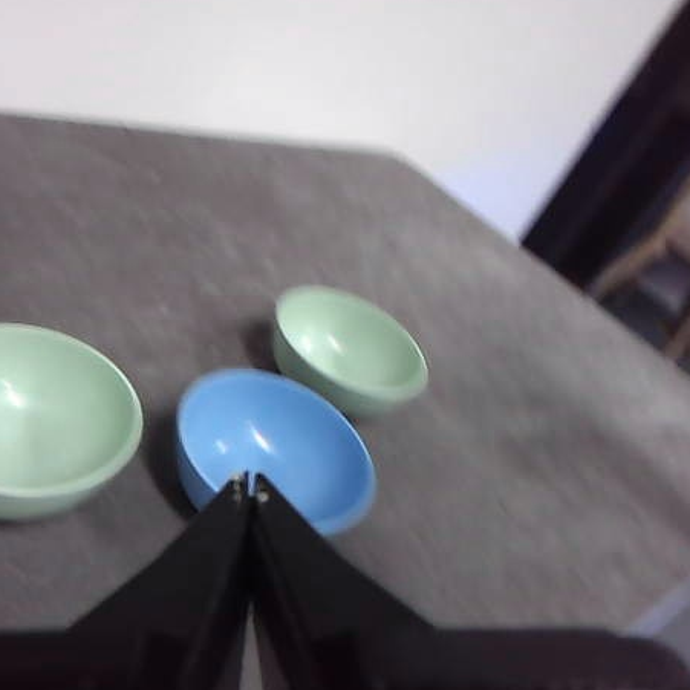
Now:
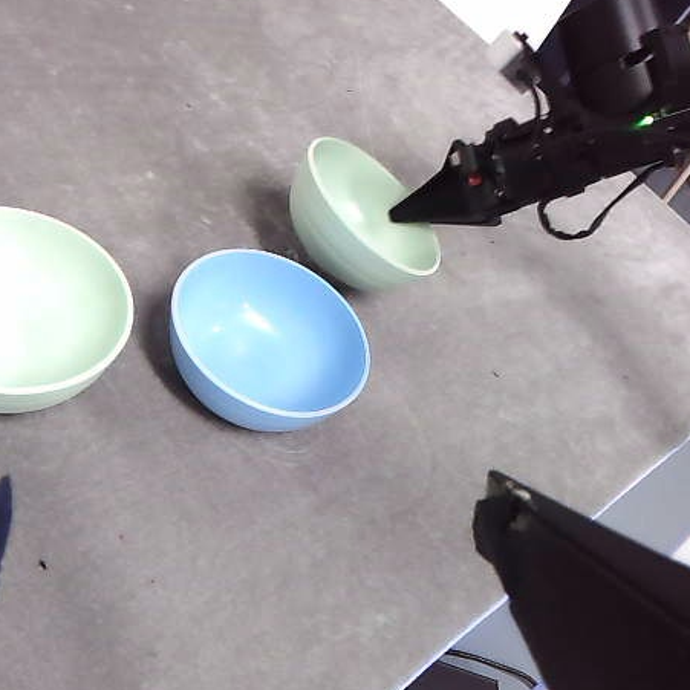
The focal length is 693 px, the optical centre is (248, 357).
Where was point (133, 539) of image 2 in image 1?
hidden
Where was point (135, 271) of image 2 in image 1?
[146, 393]
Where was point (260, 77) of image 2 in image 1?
[267, 232]
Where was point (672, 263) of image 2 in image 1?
[673, 408]
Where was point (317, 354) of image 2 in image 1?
[320, 475]
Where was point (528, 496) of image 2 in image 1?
on the gripper
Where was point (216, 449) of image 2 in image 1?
hidden
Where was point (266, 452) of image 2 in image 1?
hidden
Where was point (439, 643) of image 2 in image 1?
out of view
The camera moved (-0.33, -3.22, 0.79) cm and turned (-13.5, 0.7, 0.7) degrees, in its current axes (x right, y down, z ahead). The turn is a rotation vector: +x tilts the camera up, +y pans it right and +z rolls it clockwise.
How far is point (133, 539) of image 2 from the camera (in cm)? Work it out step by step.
Match in image 1: hidden, so can't triangulate
Depth by eye ~ 38.7 cm
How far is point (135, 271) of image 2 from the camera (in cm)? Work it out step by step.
Match in image 1: (146, 393)
Lens distortion: small
With the camera's turn undone = (146, 393) rotated by (13.5, -0.7, -0.7) degrees = (135, 229)
Parallax in y = 229 - 271 = -42 px
Pixels from centre = 229 - 357 = -128 px
Depth = (focal length * move down - pixels from centre * move ahead) / parallax = (693 * (-3.22) - (-128) * 0.79) / (-42) = (-2231.46 - (-101.12)) / (-42) = -2130.34 / (-42) = 50.7 cm
